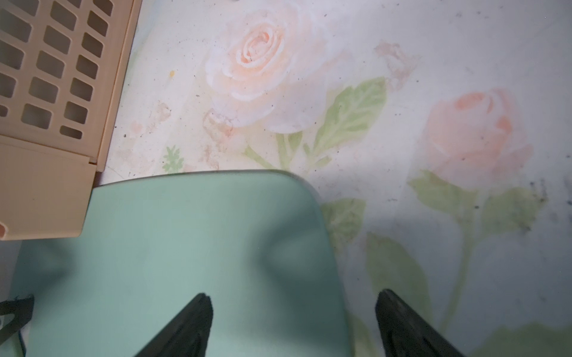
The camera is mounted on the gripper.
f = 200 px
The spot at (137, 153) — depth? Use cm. 18.1cm
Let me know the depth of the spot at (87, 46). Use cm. 17.5cm
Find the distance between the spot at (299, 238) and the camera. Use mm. 120mm
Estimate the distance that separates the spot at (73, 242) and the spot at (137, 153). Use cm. 9.9cm
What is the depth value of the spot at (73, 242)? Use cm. 18.6cm
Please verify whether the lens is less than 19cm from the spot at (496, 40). yes
